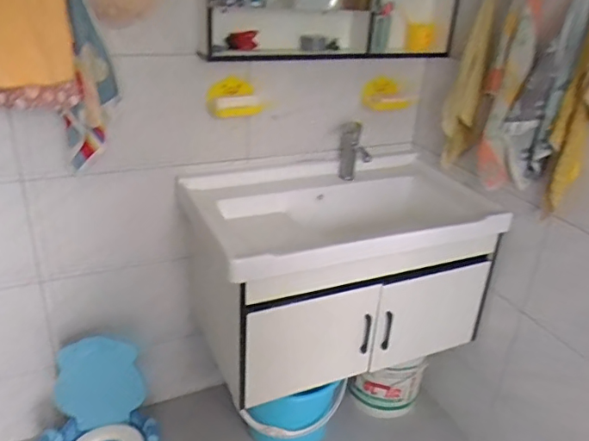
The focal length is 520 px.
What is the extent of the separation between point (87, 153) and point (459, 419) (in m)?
1.384

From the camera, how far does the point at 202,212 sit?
1.308m

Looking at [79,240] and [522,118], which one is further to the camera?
[79,240]

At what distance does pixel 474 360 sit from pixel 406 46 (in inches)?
39.69

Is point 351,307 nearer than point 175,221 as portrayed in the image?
Yes

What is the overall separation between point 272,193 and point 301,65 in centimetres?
39.5

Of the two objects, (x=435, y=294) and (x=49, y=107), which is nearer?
(x=49, y=107)

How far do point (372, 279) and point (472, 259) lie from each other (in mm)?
324

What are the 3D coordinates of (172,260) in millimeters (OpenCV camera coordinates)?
(-376, 124, 1621)

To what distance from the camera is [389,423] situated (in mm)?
1713

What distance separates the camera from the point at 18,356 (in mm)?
1550

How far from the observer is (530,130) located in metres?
1.277

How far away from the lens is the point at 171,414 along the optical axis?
5.665ft

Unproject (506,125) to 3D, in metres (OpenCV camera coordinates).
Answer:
(0.528, -0.237, 1.306)

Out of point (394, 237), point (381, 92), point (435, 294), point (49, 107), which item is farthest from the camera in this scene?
point (381, 92)

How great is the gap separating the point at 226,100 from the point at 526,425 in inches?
49.21

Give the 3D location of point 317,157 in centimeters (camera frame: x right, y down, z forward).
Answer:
(7.2, -20.0, 165.6)

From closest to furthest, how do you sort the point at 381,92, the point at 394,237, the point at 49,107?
1. the point at 49,107
2. the point at 394,237
3. the point at 381,92

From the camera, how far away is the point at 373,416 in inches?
67.72

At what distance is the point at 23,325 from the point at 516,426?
1464mm

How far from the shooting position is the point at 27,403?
1.615 meters

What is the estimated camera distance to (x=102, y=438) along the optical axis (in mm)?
1467

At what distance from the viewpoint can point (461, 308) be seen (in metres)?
1.529
